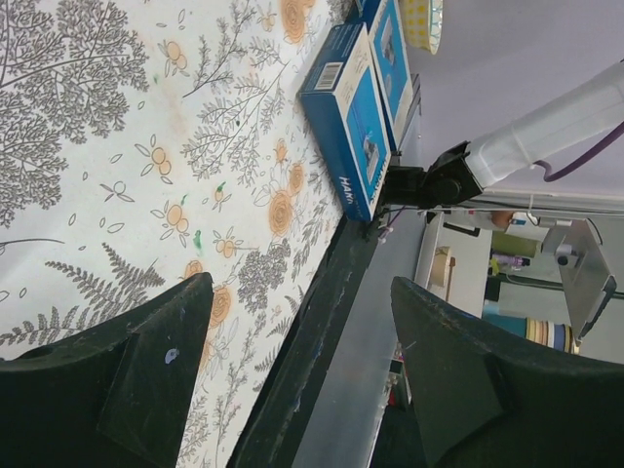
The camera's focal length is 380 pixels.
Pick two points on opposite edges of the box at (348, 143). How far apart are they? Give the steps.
True size ≈ 20.8 cm
Edge pixels: (327, 36), (364, 219)
Size in the image = √((364 − 327)² + (219 − 36)²) = 187 px
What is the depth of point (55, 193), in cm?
16.8
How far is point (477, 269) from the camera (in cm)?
266.8
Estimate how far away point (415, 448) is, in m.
0.930
